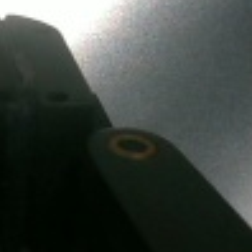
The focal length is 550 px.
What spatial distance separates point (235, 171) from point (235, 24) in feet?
0.105

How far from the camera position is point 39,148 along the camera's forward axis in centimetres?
8.2

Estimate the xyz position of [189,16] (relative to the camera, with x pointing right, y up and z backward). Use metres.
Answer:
(0.013, 0.024, -0.127)

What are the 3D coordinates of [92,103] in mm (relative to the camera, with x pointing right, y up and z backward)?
(-5, 3, -84)

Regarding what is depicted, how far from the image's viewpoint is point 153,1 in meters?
0.125

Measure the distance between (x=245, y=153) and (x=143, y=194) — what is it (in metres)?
0.056

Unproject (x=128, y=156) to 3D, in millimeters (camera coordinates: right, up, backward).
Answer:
(0, -4, -80)

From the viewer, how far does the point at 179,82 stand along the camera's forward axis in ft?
0.402

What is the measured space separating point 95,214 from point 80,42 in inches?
1.98

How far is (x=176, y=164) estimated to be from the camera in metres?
0.080

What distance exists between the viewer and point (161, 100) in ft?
0.396

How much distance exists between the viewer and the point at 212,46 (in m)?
0.127

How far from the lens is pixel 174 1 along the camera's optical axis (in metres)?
0.126

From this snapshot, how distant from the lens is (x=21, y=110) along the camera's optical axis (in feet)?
0.264

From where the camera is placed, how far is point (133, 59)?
12.1 cm

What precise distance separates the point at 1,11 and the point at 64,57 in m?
0.027
